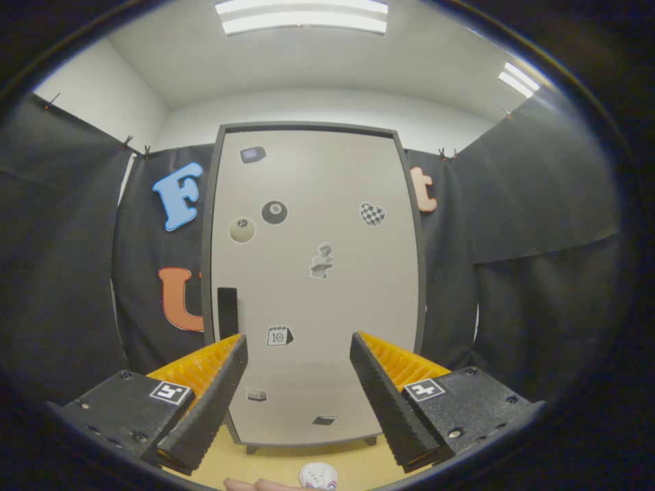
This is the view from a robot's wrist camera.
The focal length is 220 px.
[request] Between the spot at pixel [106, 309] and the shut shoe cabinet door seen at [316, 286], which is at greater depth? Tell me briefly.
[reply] The spot at pixel [106, 309] is further away.
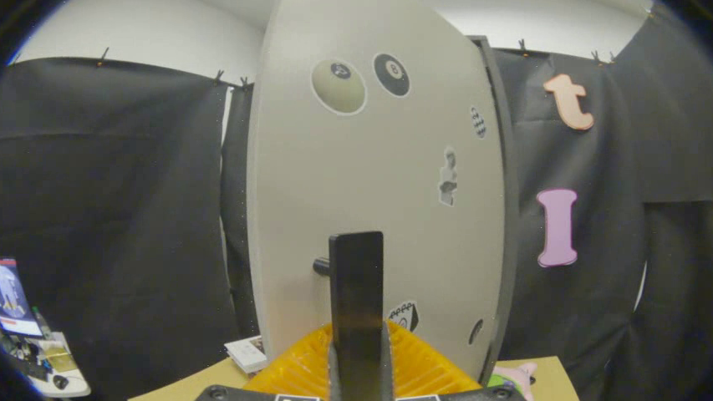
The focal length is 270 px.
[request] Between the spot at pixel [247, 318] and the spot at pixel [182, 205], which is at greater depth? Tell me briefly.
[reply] The spot at pixel [247, 318] is further away.
